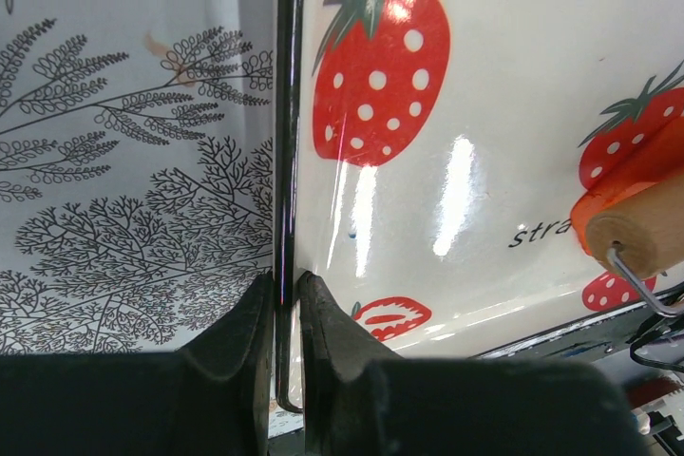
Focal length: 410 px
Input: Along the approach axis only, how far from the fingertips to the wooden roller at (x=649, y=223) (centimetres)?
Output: About 1.8 cm.
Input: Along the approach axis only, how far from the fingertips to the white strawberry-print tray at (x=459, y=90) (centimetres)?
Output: About 3.1 cm.
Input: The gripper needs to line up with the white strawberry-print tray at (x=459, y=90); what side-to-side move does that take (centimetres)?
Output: 5.1 cm right.
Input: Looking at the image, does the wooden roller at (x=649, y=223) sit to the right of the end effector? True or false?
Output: True.
